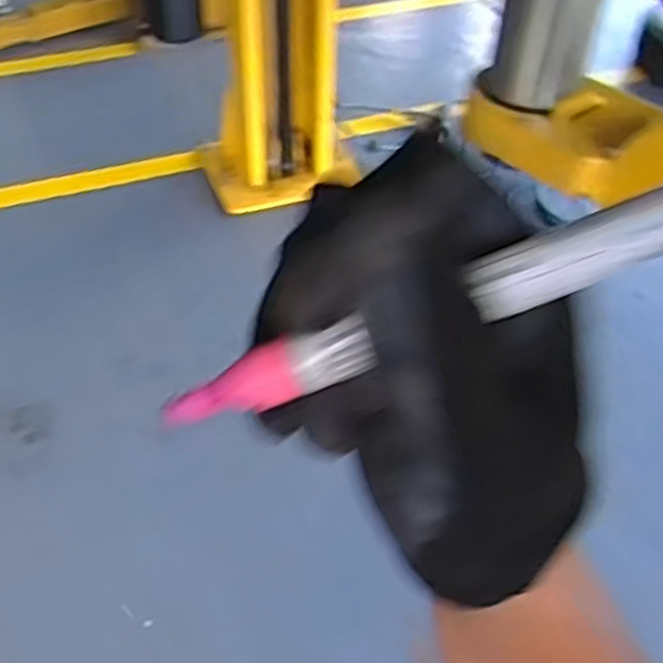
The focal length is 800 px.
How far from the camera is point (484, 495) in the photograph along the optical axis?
18.6cm

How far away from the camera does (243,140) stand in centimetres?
245.8

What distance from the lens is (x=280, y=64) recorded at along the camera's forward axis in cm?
238.0

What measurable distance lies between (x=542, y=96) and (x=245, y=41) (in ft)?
6.468

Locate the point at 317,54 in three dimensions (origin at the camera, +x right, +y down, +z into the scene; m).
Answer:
(-0.044, -0.797, 2.408)

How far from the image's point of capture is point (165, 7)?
7.448 feet

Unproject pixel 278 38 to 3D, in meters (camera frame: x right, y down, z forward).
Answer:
(-0.154, -0.823, 2.349)

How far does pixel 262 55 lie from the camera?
233.3 cm

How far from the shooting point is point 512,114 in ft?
1.594

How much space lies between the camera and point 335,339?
181mm

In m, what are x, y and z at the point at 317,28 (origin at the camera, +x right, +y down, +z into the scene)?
(-0.044, -0.856, 2.363)

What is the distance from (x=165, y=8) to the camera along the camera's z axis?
2.274m

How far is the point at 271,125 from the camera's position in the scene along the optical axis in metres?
2.438
